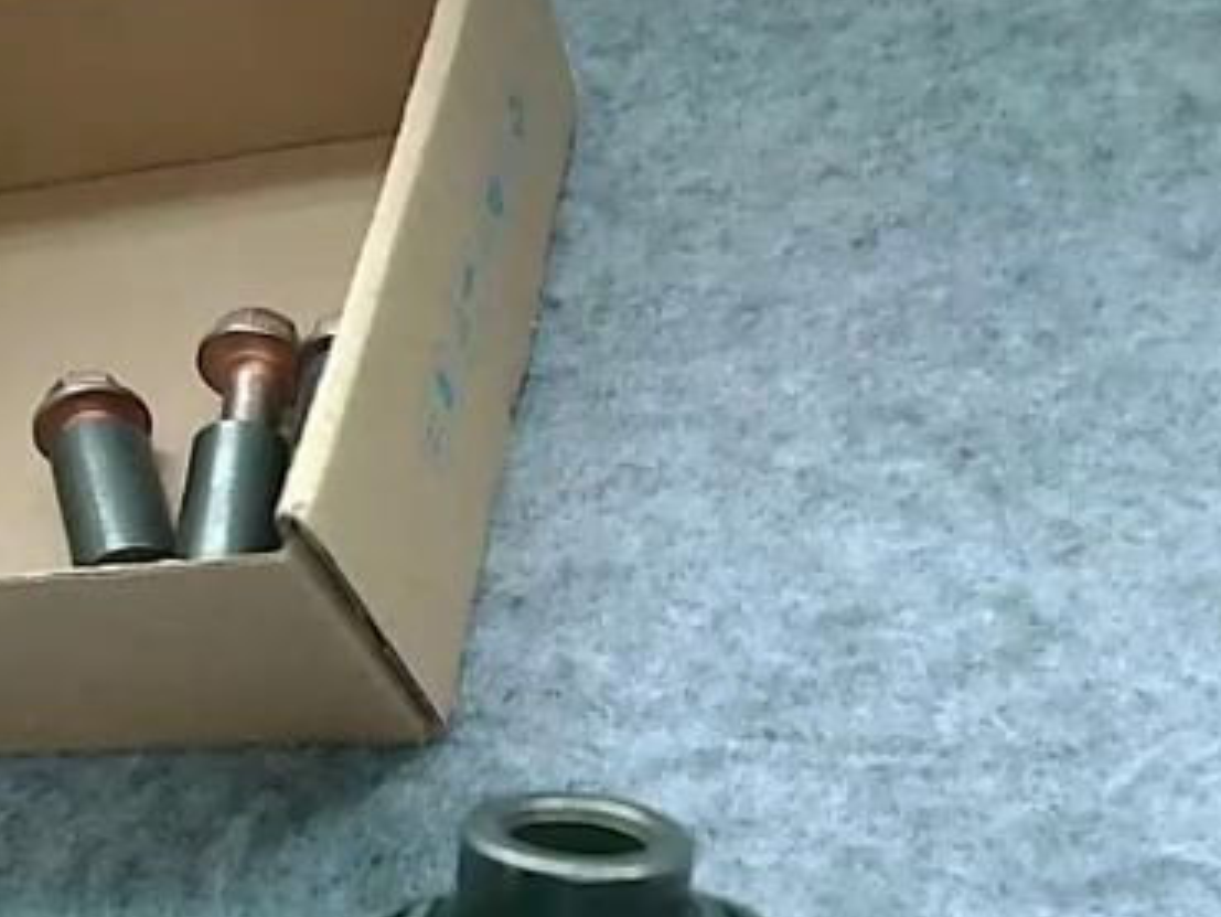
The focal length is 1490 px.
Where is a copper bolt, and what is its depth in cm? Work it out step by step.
Position in the image: (253, 345)
Opposite edges: (246, 309), (246, 418)
Size in the image = 418 - 309 = 109 px
Actual size ≈ 2.0 cm
Depth = focal length × actual size / size in the image = 1490 × 2.0 / 109 = 27.3 cm
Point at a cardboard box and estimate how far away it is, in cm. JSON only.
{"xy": [8, 173], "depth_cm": 33.8}
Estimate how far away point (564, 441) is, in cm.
25.8
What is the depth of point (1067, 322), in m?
0.243
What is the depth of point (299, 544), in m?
0.192
